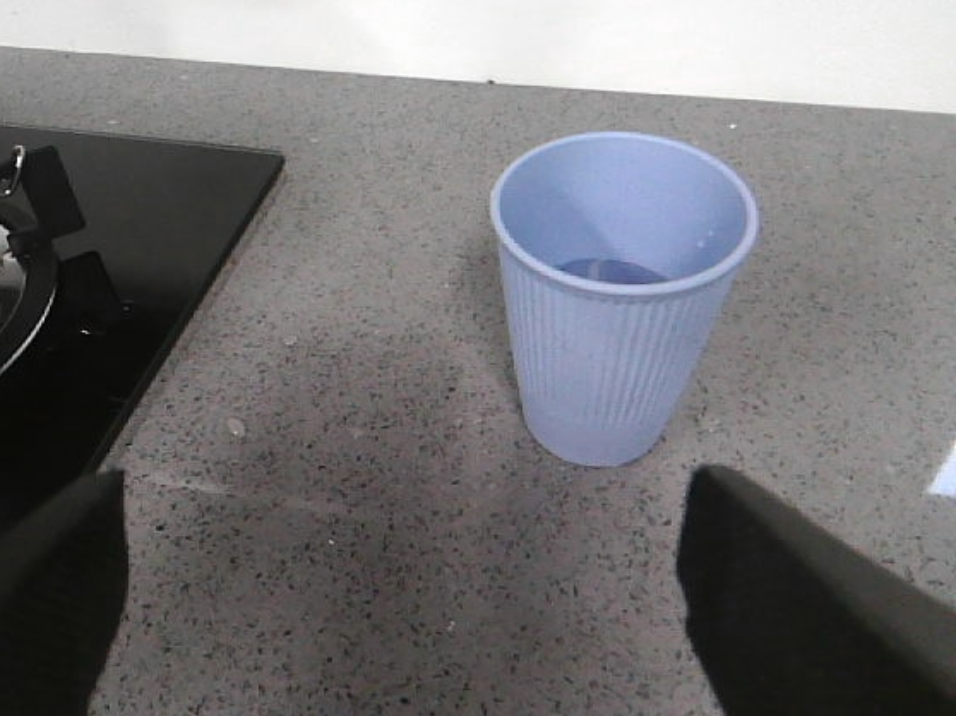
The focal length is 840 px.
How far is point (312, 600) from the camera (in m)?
0.294
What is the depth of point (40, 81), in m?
0.568
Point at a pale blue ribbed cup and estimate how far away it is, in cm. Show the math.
Location: (641, 213)
Endpoints: (526, 420), (661, 137)
Size in pixels = sqrt((661 - 526)**2 + (420 - 137)**2) = 314 px
Physical size ~ 11.6 cm
Distance from the camera = focal length * physical size / size in pixels = 840 * 11.6 / 314 = 31.0 cm
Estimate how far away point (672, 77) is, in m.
0.502
